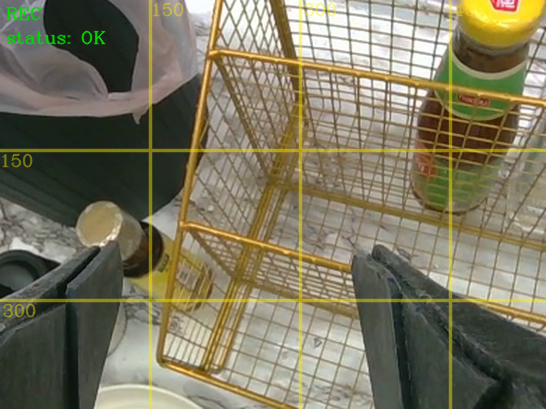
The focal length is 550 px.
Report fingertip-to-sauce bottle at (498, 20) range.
0.144 meters
